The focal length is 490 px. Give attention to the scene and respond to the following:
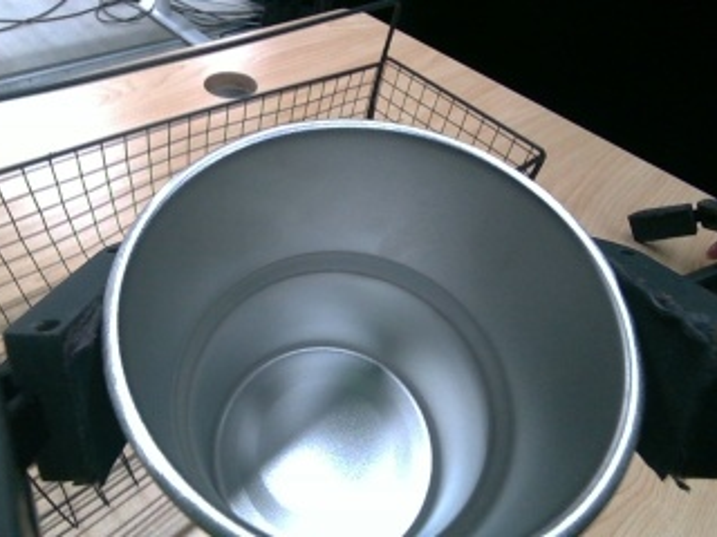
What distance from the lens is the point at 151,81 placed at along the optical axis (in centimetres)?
43.5

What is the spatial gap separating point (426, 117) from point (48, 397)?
445mm

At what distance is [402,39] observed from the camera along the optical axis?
573 millimetres

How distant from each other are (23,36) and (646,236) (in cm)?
201.6

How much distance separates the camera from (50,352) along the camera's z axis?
0.063 metres

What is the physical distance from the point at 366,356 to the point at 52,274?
0.800ft

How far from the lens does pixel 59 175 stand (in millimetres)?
340

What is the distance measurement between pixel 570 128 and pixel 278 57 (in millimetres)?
302

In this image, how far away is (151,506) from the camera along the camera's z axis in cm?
20.8

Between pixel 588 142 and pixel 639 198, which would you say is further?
pixel 588 142

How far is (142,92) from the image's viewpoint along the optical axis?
0.419 metres

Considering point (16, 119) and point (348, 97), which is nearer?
point (16, 119)

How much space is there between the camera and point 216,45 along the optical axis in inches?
9.75

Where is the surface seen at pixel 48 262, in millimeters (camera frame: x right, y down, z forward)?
(-188, -3, 284)

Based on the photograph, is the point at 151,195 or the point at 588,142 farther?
the point at 588,142

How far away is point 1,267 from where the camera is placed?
0.911 feet

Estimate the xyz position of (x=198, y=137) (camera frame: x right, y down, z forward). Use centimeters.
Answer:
(-13.1, -10.7, 39.1)
